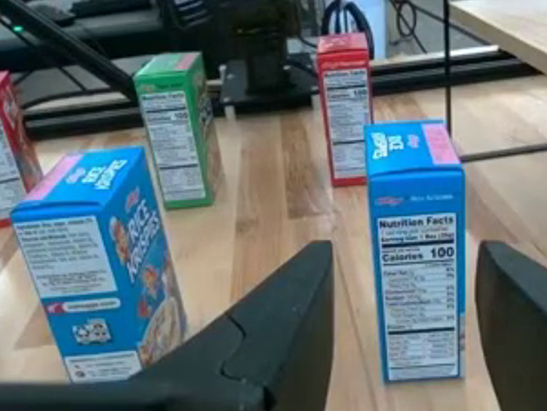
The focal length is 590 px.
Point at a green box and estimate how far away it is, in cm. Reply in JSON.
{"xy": [169, 80], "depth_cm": 47.5}
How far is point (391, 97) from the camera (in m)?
0.767
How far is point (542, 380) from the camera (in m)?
0.076
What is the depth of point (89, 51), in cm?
73.0
